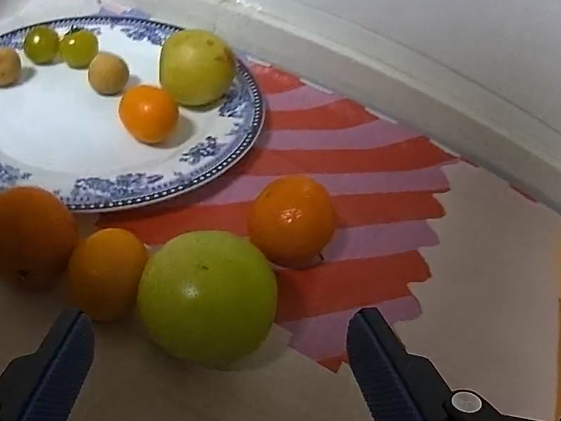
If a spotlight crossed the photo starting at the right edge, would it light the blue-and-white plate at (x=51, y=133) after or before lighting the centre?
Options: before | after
after
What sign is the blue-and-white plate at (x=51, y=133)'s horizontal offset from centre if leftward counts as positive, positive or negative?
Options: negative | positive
positive
